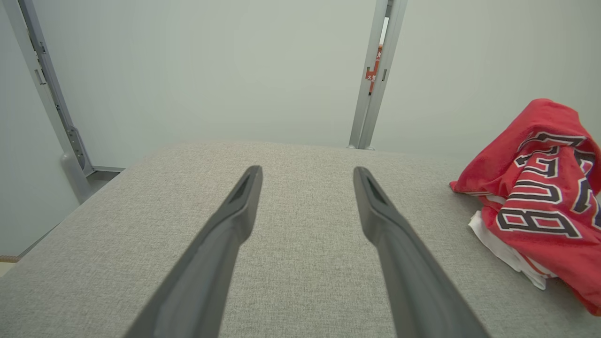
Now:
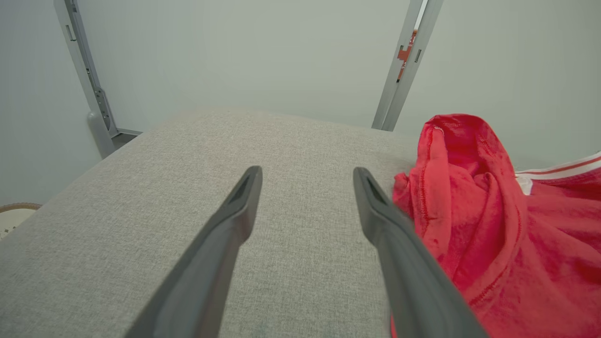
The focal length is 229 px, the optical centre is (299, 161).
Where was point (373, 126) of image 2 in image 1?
[350, 147]
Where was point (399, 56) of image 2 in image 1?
[367, 76]
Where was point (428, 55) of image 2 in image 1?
[393, 74]
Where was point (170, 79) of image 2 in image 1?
[146, 112]
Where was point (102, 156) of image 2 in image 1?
[78, 196]
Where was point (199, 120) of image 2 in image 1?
[176, 156]
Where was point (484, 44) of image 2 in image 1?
[443, 60]
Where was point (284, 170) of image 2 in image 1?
[263, 202]
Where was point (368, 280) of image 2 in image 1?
[351, 307]
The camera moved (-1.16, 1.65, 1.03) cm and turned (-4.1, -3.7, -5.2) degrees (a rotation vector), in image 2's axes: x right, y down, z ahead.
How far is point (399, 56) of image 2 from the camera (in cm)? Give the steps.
Match in image 1: (367, 76)
Lens distortion: small
Corrected for the turn = (367, 76) rotated by (4.1, 3.7, 5.2) degrees = (394, 62)
Disparity in y = 62 − 56 = 6 px, too small to triangulate
Depth ≈ 64.6 cm
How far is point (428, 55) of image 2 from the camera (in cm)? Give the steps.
Match in image 1: (393, 74)
Lens distortion: small
Corrected for the turn = (393, 74) rotated by (4.1, 3.7, 5.2) degrees = (423, 62)
Disparity in y = 62 − 55 = 7 px, too small to triangulate
Depth ≈ 63.5 cm
